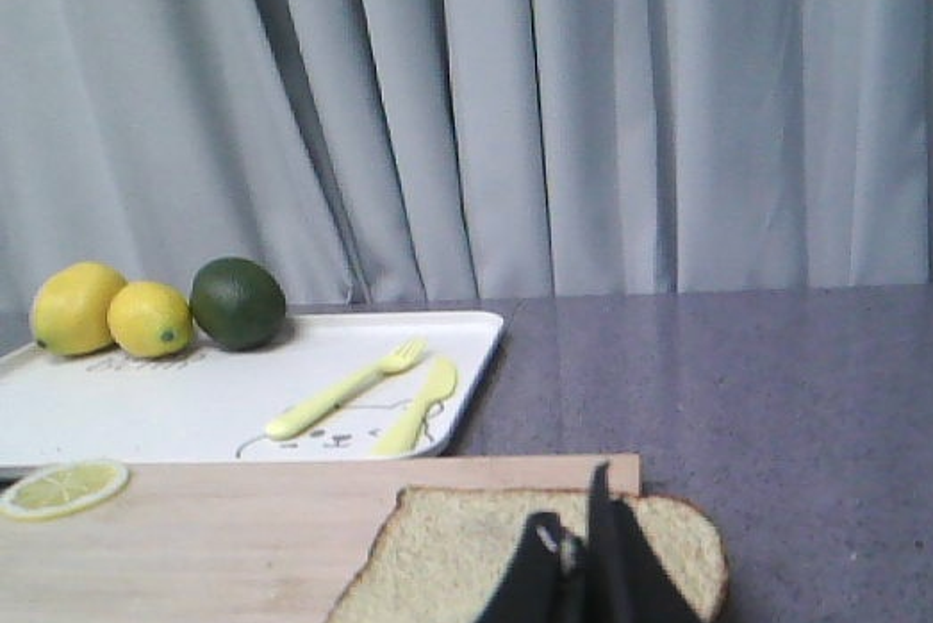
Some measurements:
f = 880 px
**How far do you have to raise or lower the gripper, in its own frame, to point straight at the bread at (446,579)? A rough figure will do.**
You'd move 13cm down.

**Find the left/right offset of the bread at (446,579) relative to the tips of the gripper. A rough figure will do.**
Looks like 5cm to the left.

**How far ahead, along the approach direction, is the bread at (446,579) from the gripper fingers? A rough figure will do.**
18cm.

